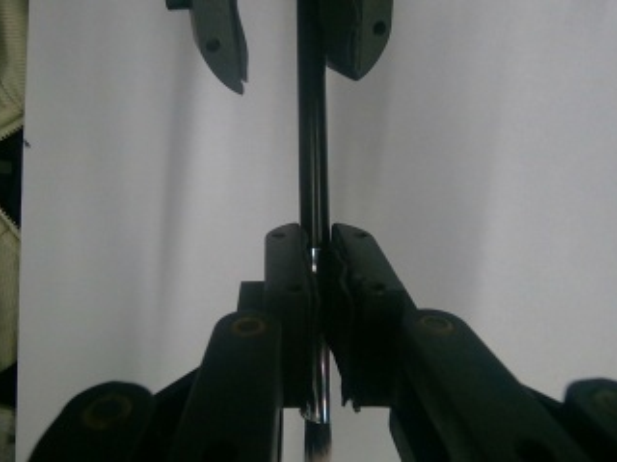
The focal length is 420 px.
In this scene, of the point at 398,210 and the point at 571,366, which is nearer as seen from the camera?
the point at 398,210

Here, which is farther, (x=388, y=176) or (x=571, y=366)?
(x=571, y=366)

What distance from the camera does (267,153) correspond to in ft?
0.658

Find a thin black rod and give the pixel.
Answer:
(311,126)

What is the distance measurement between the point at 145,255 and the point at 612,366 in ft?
0.856

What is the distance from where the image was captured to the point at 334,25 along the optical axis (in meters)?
0.086

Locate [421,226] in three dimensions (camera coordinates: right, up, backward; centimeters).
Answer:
(5.7, 0.2, -21.8)

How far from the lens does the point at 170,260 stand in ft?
0.651

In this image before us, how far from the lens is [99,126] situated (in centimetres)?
18.6

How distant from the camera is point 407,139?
0.212 metres

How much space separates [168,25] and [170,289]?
12.3cm

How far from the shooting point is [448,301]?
0.225 metres

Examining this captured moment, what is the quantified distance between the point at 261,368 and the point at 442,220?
178 mm

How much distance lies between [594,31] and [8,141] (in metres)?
0.324

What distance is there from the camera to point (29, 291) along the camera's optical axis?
7.43 inches

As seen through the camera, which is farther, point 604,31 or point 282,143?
point 604,31

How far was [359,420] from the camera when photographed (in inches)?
8.83

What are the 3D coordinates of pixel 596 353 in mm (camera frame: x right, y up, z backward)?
(160, -68, -243)
